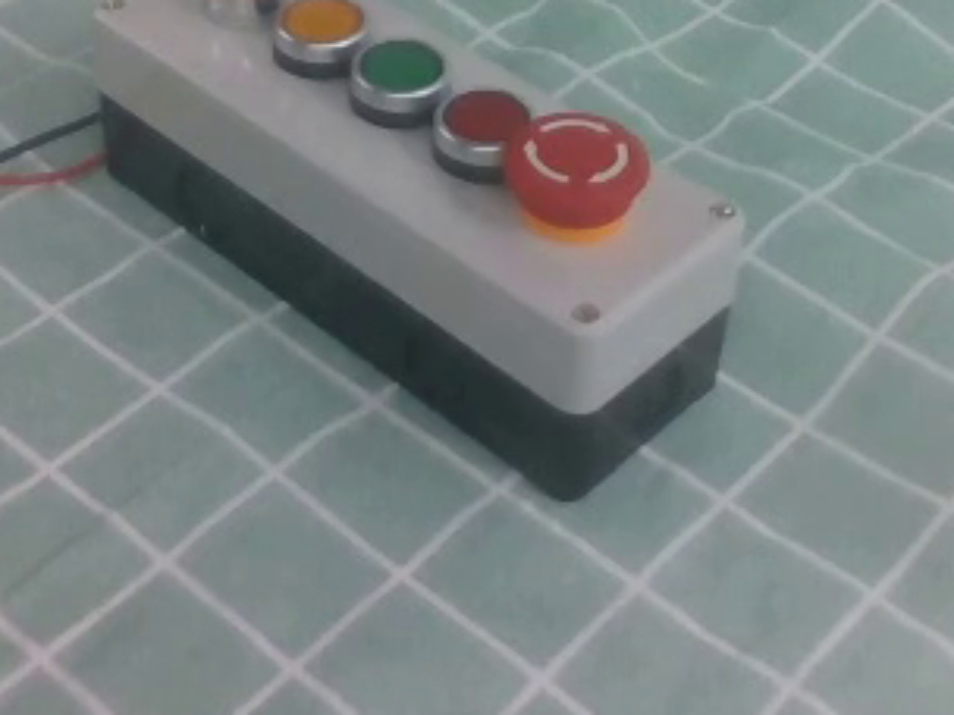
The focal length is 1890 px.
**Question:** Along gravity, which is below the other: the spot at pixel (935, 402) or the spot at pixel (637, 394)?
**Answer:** The spot at pixel (935, 402)

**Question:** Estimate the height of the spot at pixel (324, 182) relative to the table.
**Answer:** 5.8 centimetres

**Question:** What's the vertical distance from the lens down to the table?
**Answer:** 39.8 centimetres

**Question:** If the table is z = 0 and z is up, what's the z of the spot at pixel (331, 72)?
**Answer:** 7.0 centimetres

